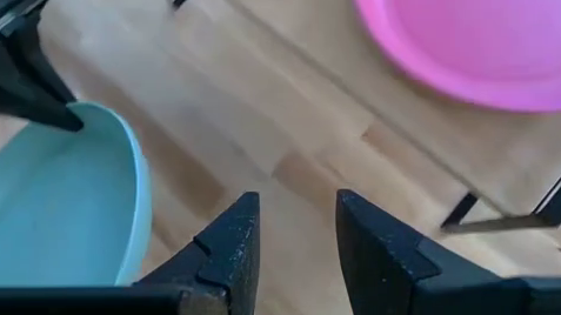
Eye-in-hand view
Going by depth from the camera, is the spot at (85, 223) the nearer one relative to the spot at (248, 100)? yes
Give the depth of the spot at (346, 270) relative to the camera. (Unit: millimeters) 96 mm
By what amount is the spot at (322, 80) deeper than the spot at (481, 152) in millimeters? 177 mm
